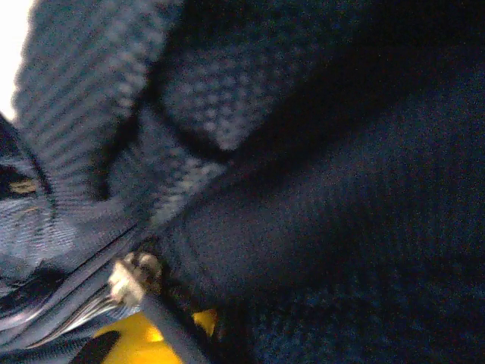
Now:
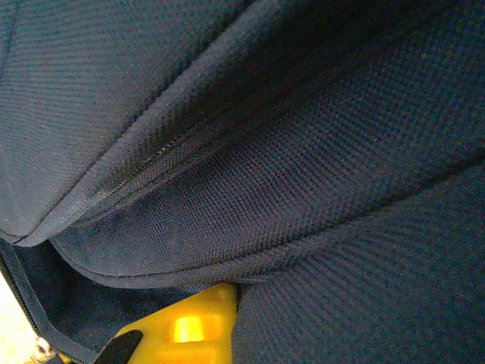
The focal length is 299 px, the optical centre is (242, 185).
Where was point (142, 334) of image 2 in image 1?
on the gripper
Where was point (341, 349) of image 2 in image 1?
on the gripper
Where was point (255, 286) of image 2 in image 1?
on the gripper
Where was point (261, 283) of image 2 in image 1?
on the gripper
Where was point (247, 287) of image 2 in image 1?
on the gripper
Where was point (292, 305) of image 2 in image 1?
on the gripper
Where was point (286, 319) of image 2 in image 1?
on the gripper
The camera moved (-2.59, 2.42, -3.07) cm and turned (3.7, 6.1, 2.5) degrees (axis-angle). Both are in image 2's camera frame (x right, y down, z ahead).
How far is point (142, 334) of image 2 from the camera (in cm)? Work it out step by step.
Match in image 1: it moves with the camera, so can't triangulate
Depth by eye ≈ 6.3 cm
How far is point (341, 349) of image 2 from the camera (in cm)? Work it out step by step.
Match in image 1: it moves with the camera, so can't triangulate
Depth by eye ≈ 5.2 cm
